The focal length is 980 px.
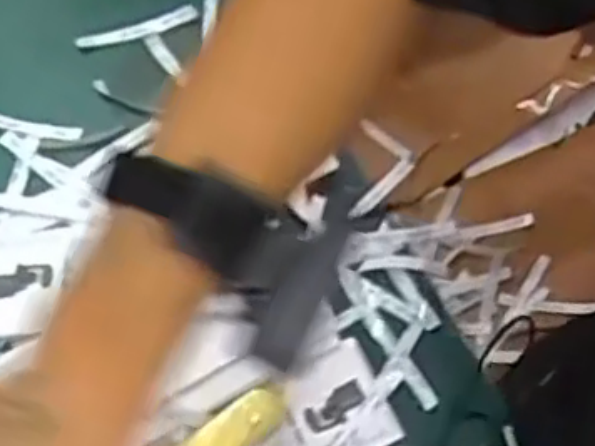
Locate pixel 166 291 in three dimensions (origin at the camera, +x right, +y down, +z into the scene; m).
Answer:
(-0.046, 0.025, 0.352)

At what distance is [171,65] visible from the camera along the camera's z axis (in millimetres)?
751

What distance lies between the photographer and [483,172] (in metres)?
0.935

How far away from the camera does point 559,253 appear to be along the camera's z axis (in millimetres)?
934

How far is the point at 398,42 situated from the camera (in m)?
0.411

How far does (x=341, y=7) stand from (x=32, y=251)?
35.6cm

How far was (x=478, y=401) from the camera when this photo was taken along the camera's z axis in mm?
655

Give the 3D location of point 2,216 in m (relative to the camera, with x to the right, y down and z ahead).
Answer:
(-0.200, -0.004, 0.689)

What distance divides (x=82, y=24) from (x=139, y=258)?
469mm

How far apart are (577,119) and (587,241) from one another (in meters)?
0.127

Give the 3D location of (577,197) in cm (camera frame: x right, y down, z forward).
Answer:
(28.0, -2.4, 95.4)

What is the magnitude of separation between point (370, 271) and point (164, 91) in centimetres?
21.0

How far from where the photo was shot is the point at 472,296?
882 mm

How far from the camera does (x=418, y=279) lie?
696mm

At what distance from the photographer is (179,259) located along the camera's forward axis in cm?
35.5

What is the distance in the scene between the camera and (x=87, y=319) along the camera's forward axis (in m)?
0.345
